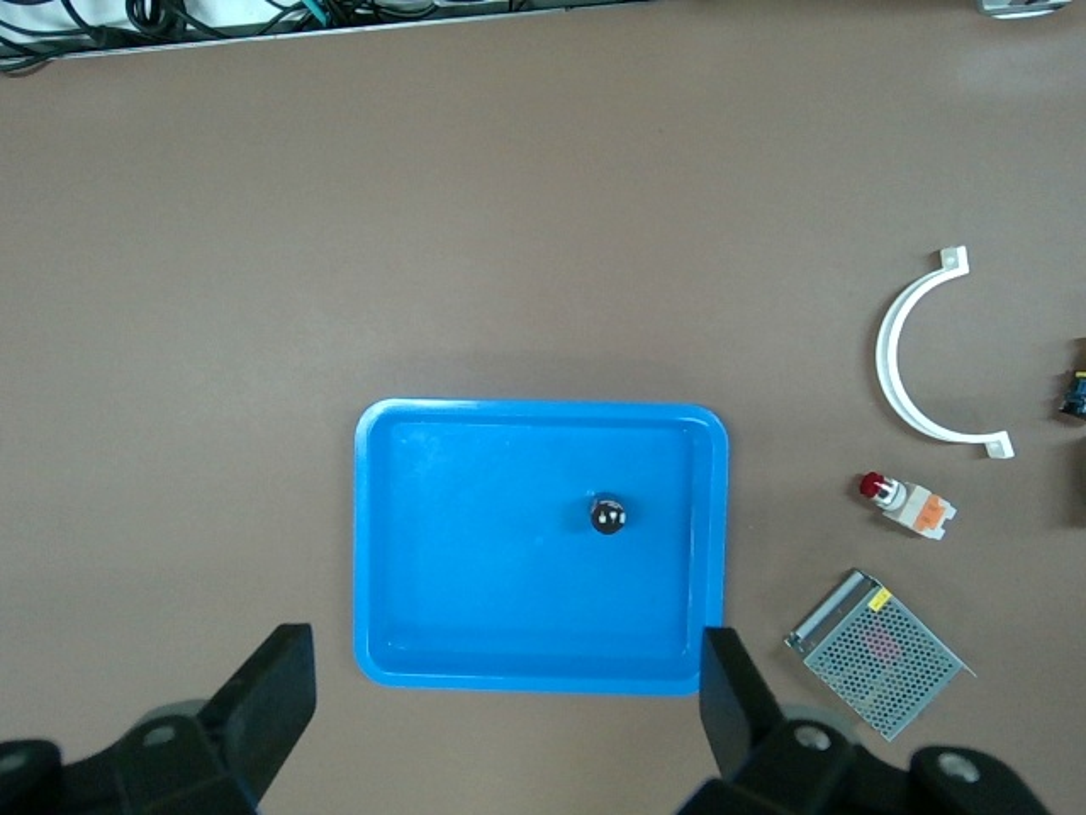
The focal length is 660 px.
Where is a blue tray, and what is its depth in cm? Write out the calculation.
Location: (492, 586)
Endpoints: (355, 543), (723, 550)
Size in pixels = sqrt((723 - 355)^2 + (550 - 543)^2) = 368 px
True size: about 33.2 cm
Depth = focal length * true size / size in pixels = 660 * 33.2 / 368 = 59.5 cm
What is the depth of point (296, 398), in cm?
61.3
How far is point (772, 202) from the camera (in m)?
0.605
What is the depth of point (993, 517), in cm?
61.4
